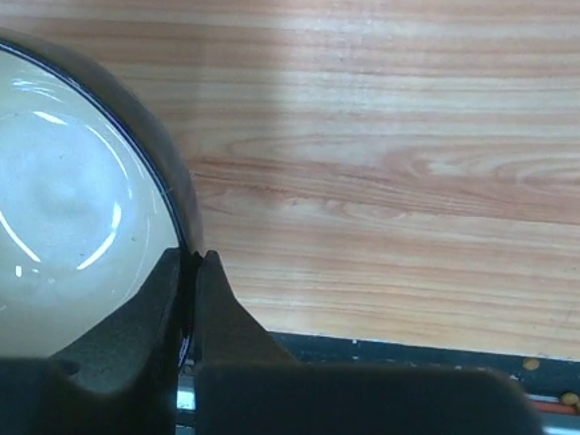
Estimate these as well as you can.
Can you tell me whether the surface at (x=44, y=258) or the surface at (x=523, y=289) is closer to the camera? The surface at (x=44, y=258).
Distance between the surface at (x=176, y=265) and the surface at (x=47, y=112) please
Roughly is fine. Approximately 7 cm.
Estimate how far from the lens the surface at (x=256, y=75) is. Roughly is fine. Approximately 19 cm.
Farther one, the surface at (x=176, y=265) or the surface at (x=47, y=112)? The surface at (x=47, y=112).
